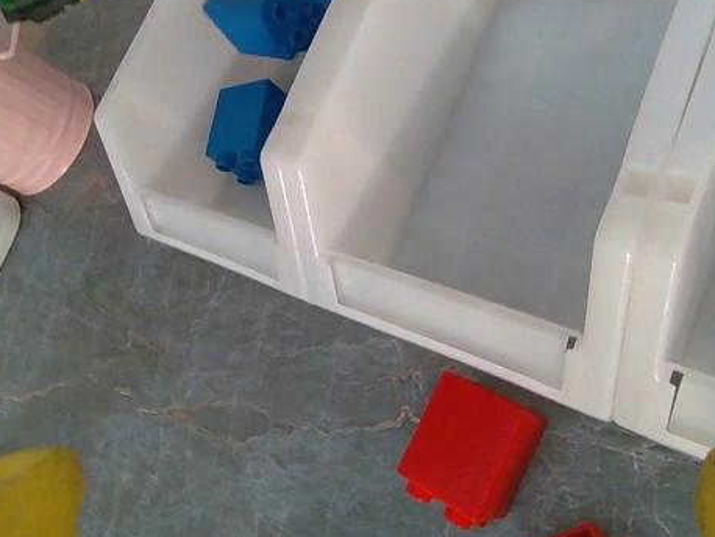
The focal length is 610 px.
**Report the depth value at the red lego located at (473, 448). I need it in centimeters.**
about 20 cm

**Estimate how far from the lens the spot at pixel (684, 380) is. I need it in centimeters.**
about 16 cm

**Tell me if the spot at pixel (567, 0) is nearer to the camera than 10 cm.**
no

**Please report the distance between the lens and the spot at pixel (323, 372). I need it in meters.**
about 0.27 m

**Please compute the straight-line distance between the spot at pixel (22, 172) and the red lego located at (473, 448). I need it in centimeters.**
about 36 cm

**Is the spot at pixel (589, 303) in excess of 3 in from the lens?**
yes

